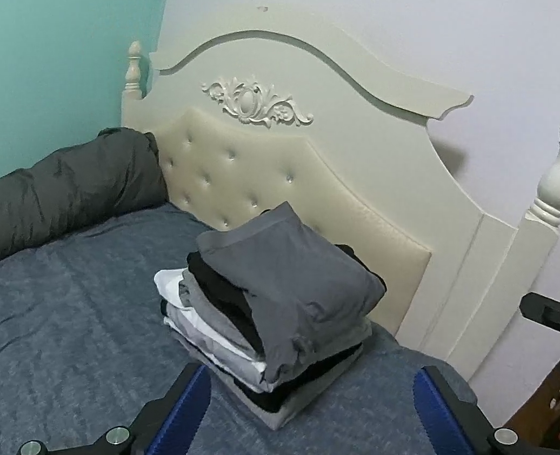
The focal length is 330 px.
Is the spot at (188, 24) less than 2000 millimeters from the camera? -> yes
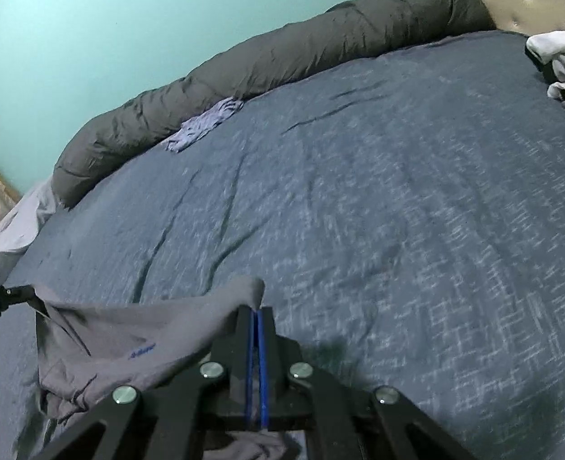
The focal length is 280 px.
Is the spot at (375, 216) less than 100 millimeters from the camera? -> no
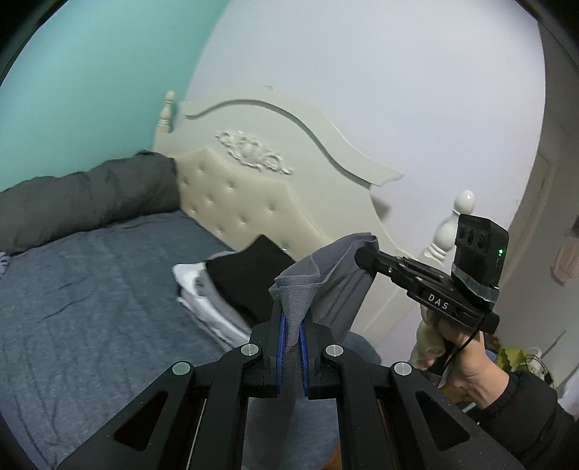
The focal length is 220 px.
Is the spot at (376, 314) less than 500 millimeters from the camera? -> no
